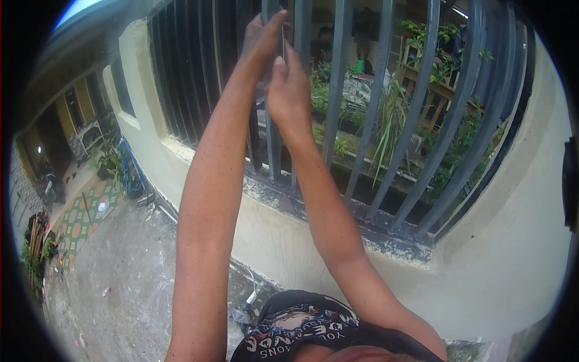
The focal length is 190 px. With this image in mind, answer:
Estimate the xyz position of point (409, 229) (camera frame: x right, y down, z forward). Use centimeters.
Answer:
(27.5, 10.8, 37.5)

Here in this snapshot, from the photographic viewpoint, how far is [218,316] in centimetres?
15.8

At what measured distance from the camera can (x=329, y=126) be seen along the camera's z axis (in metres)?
0.30

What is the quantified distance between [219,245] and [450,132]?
0.35 m

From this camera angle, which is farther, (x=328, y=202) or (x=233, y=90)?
(x=328, y=202)

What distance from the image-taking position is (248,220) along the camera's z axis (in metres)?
0.59

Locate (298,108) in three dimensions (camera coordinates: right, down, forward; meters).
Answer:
(0.005, -0.100, 0.233)

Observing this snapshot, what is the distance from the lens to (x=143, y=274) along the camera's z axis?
54.20 inches

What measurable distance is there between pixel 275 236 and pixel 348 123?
1.22 metres

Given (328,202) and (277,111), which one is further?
(328,202)

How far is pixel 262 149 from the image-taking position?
18.92 inches

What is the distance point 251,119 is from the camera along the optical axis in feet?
1.33

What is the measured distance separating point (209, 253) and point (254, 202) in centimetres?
29.6

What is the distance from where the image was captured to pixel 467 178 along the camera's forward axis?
8.31 inches

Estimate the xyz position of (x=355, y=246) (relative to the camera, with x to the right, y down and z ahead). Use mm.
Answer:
(105, 106, 293)

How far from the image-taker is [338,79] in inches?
9.66

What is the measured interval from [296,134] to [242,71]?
0.12 meters

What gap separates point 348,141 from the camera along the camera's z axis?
1.46 metres

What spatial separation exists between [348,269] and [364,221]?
152mm

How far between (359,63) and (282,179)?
10.581 ft
